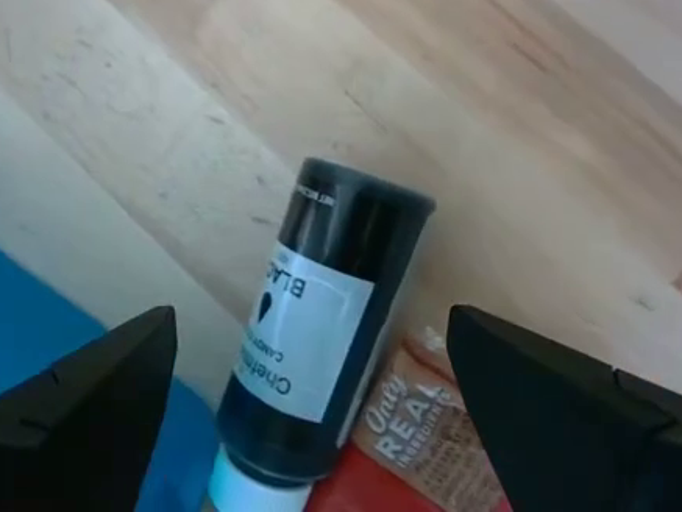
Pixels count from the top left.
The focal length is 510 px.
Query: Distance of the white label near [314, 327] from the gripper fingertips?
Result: Something like 0.4in.
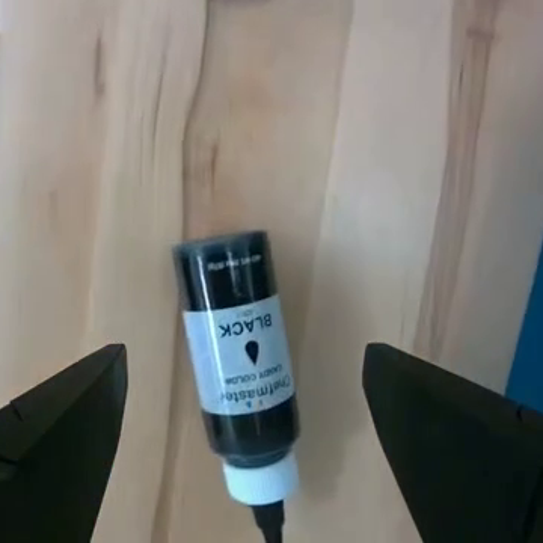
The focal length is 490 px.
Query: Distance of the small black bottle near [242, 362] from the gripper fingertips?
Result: Something like 2.2in.
